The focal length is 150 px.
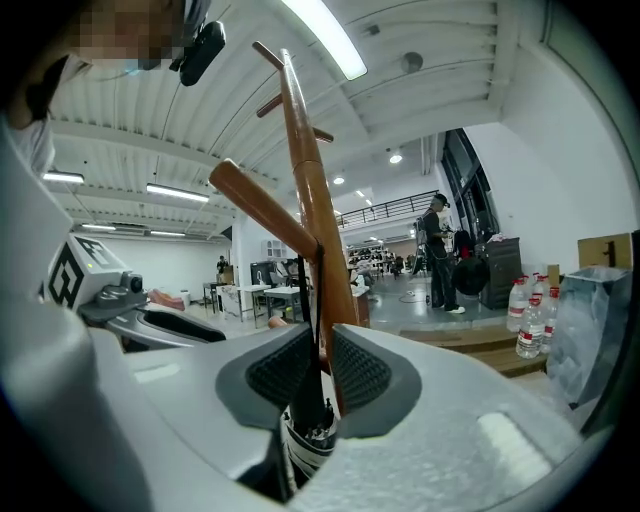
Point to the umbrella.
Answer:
[308, 395]

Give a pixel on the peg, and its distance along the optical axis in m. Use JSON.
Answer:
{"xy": [265, 210], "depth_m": 0.084}

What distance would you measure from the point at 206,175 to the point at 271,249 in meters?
3.122

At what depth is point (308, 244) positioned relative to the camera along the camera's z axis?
108 millimetres

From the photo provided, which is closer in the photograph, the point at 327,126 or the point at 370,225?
the point at 327,126

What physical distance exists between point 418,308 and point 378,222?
441.4 centimetres

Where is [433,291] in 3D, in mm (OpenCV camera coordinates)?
(1653, 575, 1899)

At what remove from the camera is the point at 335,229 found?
5.03 inches

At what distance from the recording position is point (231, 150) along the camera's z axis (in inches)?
69.63

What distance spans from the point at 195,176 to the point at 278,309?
2889 mm

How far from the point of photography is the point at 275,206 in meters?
0.088

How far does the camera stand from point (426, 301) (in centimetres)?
212.3

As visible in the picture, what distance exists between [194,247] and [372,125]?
19.135ft

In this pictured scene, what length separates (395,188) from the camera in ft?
18.918

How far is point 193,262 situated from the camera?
421.5 cm

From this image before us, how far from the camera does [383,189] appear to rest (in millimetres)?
5930

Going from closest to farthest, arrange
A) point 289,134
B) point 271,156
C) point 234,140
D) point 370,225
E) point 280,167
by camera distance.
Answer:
1. point 289,134
2. point 234,140
3. point 271,156
4. point 280,167
5. point 370,225

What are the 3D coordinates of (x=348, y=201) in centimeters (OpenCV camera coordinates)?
(116.4, -214.9, 616.7)

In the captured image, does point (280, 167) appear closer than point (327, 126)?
No

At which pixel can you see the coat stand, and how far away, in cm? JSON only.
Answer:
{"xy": [310, 190], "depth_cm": 12.9}
